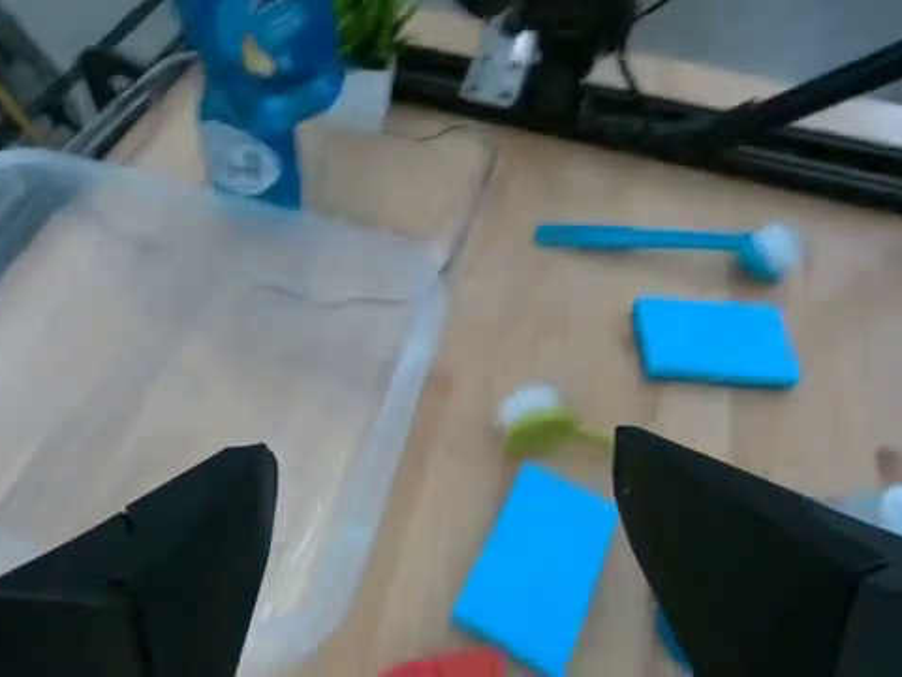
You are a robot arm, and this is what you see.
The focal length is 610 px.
Prompt: If the box drawn around the yellow-green brush located at (538, 424) is expanded until it covers the blue bottle located at (262, 40) too, which vertical edge of the box stays where it was, the left or right one?
Response: right

Prompt: If the camera panned right, would the blue bottle located at (262, 40)'s distance from the centre of the view grow?
Response: yes

Prompt: Suppose the sponge located at (521, 608) were carried across to the other side of the gripper. Would the gripper then be to the left of it, as the camera sees it?
Response: no

